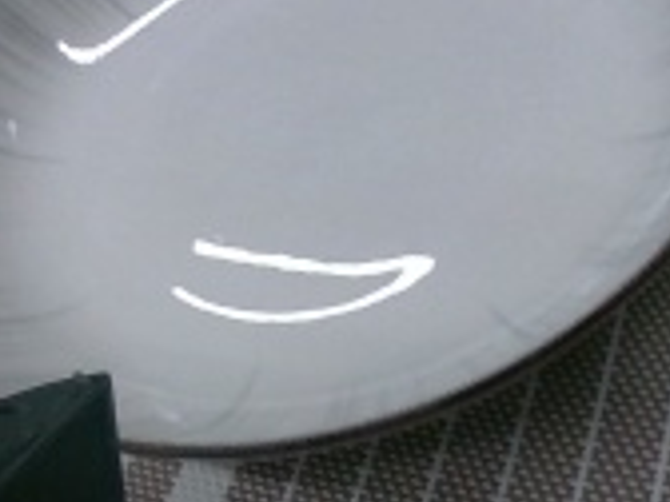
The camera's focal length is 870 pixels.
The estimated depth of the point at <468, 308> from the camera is 16.5 cm.
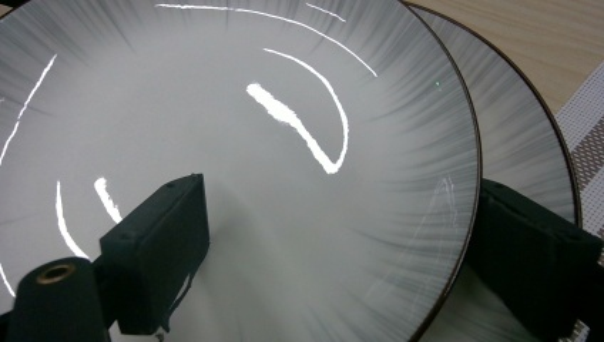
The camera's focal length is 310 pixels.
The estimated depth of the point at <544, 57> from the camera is 15.9 cm.
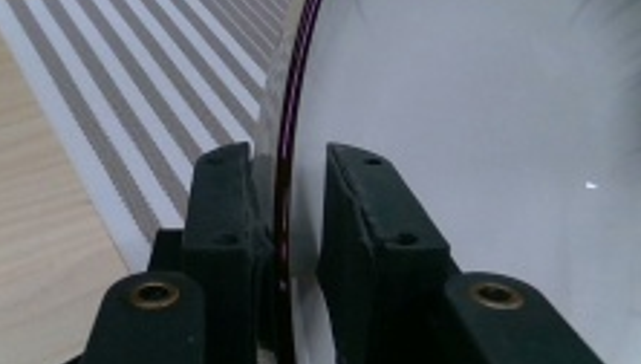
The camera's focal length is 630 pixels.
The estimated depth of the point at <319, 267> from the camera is 10.4 cm.
